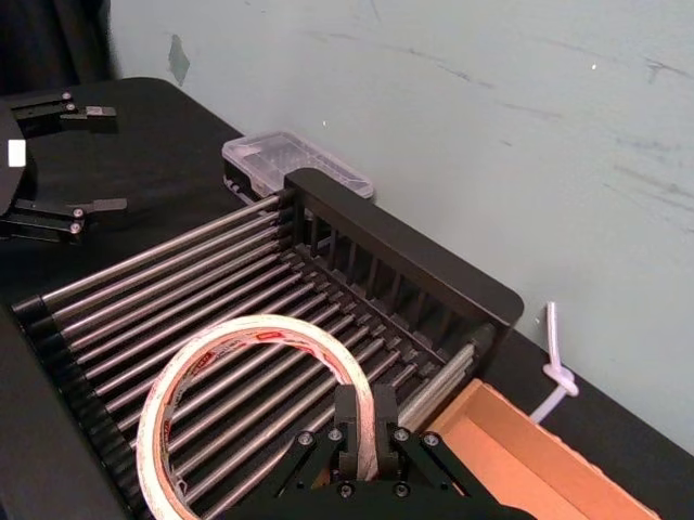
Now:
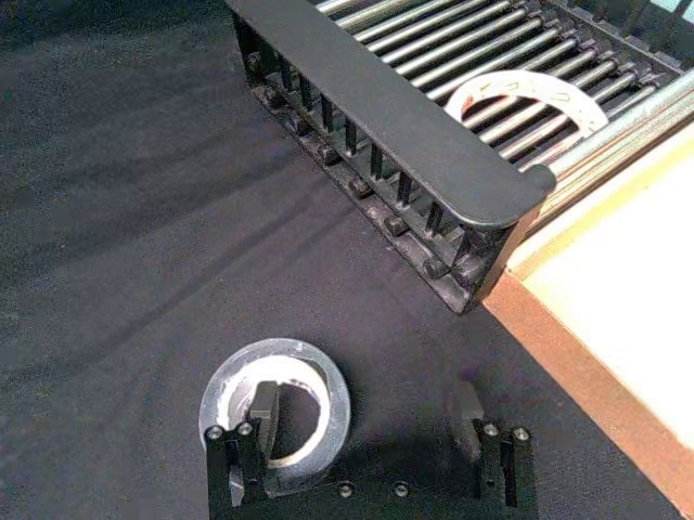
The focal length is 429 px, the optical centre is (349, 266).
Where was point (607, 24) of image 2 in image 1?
[377, 305]
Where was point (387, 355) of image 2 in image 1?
out of view
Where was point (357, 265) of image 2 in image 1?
out of view
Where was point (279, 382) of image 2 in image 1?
out of view
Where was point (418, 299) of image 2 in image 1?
out of view
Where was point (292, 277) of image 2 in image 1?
out of view
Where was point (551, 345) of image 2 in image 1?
out of view
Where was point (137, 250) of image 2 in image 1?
out of view
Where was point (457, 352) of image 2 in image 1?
out of view
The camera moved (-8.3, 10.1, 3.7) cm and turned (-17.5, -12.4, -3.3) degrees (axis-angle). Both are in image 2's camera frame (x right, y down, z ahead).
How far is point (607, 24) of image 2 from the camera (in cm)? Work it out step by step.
Same point in image 1: (377, 305)
Lens distortion: small
Corrected for the turn = (377, 305) rotated by (17.5, 12.4, 3.3) degrees = (477, 175)
Disparity in y = 175 − 24 = 151 px
Pixels from centre = 175 − 266 = -91 px
Depth = (focal length × move down − pixels from centre × move ahead) / disparity = (429 × 10.1 − (-91) × 3.7) / 151 = (4332.9 − (-336.7)) / 151 = 4669.6 / 151 = 30.9 cm
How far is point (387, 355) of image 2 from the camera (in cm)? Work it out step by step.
Same point in image 1: out of view, so can't triangulate
Estimated depth ≈ 20.0 cm
